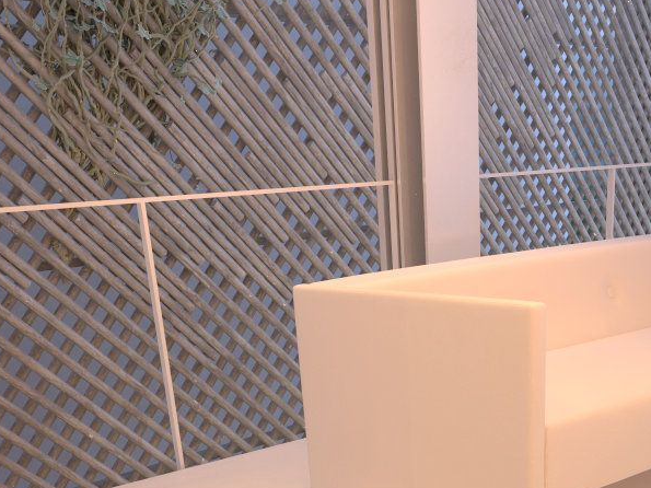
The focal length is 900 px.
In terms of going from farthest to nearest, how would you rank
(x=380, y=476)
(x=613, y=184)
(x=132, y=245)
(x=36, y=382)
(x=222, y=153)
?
(x=36, y=382) → (x=222, y=153) → (x=132, y=245) → (x=613, y=184) → (x=380, y=476)

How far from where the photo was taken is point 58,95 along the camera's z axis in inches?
124

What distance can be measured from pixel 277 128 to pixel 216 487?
2.28 meters

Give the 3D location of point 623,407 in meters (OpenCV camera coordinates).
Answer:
(0.39, 0.20, 1.16)

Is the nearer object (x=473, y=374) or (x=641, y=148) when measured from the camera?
(x=473, y=374)

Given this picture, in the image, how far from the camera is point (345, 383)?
1.36 m

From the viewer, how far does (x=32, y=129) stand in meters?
3.07

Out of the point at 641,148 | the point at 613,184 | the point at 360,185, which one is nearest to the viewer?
the point at 360,185

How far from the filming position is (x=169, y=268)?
337cm

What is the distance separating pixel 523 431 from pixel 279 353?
8.76 feet

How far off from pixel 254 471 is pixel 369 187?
2473 millimetres

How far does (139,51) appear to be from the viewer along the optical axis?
3.40 meters

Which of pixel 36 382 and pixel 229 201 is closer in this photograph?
pixel 229 201

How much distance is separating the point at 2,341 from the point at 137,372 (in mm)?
1865

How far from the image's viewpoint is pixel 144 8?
10.8 ft

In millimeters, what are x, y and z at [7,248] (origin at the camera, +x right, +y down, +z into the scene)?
(-979, 31, 2987)

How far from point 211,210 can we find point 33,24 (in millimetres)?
785

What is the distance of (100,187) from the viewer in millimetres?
3211

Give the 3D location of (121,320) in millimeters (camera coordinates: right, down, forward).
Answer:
(-700, 261, 3233)

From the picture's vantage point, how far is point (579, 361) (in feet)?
4.52

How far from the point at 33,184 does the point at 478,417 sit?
3751 millimetres

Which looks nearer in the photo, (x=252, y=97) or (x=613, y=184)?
(x=613, y=184)

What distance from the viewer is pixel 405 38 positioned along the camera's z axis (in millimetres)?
2006
